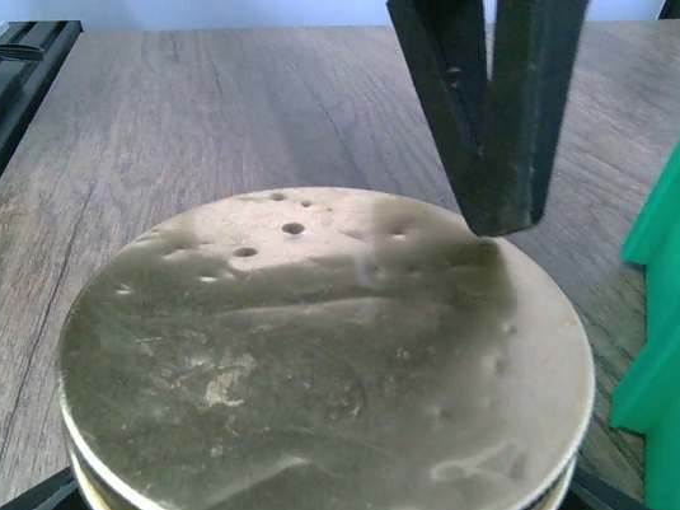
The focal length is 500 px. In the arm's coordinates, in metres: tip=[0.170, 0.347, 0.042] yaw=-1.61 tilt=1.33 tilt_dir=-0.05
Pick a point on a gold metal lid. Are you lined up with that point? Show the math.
Gold metal lid: pixel (327, 391)
Spot straight below the gripper: (319, 484)
Offset right in the picture ≈ -0.001 m
Offset up in the picture ≈ -0.009 m (as if seen from straight overhead; perspective puts the point's pixel above the landing spot)
Picture right, in the arm's axes = (cos(yaw), sin(yaw)) = (cos(-1.61), sin(-1.61)) = (-0.039, -0.999)
Picture up, in the arm's axes = (-sin(yaw), cos(yaw)) = (0.999, -0.039)
Move = offset right × picture right + offset up × picture up = -0.001 × (-0.039, -0.999) + (-0.009) × (0.999, -0.039) = (-0.009, 0.001) m
Goal = tip + move = (0.170, 0.347) + (-0.009, 0.001) = (0.161, 0.348) m
Distance to move = √((-0.009)² + 0.001²) = 0.009 m
Lined up (within 0.02 m)? 0.009 < 0.02, so yes
